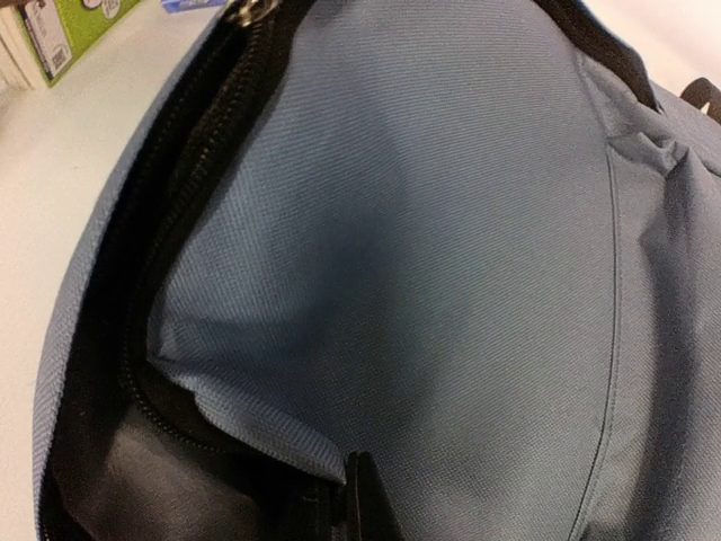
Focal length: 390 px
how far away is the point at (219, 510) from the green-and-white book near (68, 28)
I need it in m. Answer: approx 0.304 m
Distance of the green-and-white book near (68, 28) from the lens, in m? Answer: It's roughly 0.185 m from the lens.
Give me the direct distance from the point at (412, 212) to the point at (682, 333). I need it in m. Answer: roughly 0.130 m
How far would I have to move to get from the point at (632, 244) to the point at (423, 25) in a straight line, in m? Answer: About 0.140 m, straight-line.
